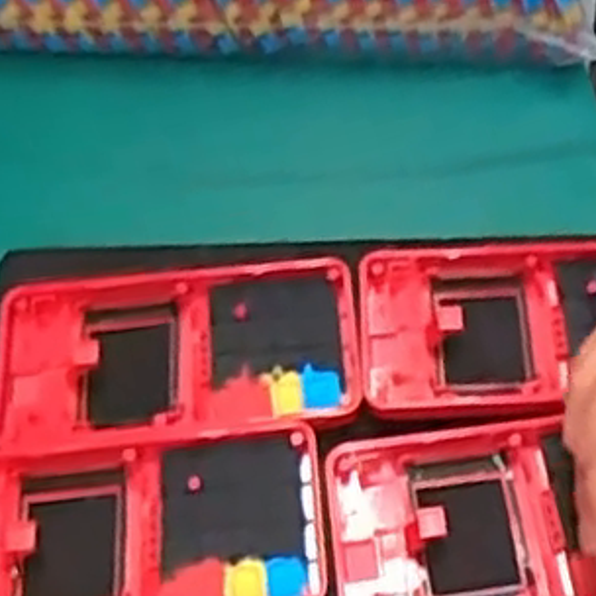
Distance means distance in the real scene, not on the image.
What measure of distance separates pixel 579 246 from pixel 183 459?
0.519ft

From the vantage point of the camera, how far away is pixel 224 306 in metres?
0.425

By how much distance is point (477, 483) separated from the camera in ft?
1.275

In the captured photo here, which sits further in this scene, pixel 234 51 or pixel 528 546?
pixel 234 51

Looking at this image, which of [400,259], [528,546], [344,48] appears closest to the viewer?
[528,546]

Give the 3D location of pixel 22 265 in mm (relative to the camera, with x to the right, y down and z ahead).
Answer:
(-105, -13, 461)

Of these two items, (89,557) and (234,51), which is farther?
(234,51)

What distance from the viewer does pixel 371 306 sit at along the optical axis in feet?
1.398

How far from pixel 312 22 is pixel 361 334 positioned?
150 millimetres

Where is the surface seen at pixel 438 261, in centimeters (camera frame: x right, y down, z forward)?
(5.1, -1.3, 42.6)

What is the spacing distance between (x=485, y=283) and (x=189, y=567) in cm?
14.4

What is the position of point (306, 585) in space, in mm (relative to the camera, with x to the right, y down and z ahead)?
(3, 87, 370)

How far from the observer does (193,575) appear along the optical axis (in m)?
0.373

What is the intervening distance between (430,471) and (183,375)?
0.094 metres

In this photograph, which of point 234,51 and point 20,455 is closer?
point 20,455

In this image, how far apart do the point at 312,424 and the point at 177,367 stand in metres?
0.061

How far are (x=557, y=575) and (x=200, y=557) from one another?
4.37 inches

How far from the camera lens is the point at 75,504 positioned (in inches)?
15.77

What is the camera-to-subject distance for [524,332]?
1.374 ft

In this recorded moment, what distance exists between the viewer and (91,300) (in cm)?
43.2

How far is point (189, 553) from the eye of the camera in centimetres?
38.0

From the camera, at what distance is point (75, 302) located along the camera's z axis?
43.1 cm

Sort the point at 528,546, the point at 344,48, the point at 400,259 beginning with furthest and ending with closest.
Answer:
the point at 344,48
the point at 400,259
the point at 528,546
